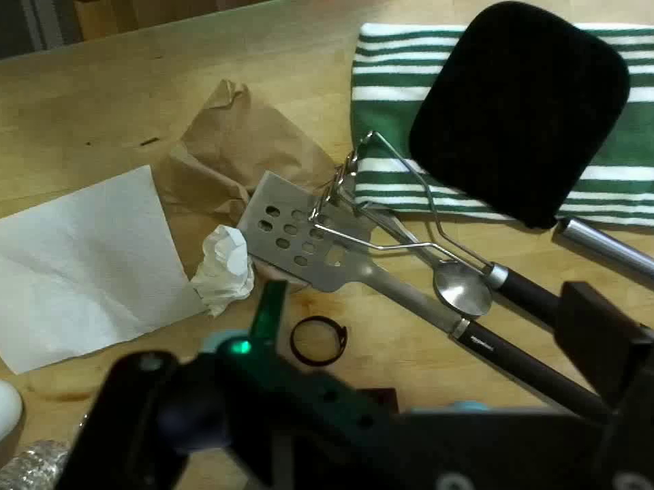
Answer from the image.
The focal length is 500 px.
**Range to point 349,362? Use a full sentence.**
Point 349,362 is at a depth of 55.2 centimeters.

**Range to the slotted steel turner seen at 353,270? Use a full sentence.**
The slotted steel turner seen at 353,270 is at a depth of 52.0 centimeters.

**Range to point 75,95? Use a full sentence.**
Point 75,95 is at a depth of 50.8 centimeters.

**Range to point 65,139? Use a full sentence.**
Point 65,139 is at a depth of 52.1 centimeters.

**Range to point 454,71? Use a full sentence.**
Point 454,71 is at a depth of 44.7 centimeters.

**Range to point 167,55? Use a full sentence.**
Point 167,55 is at a depth of 48.7 centimeters.

